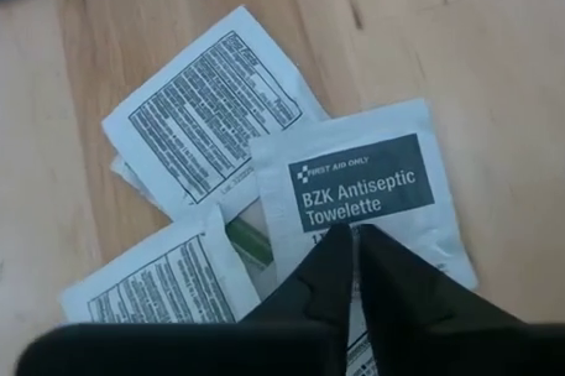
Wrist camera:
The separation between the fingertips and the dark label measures 1.6cm.
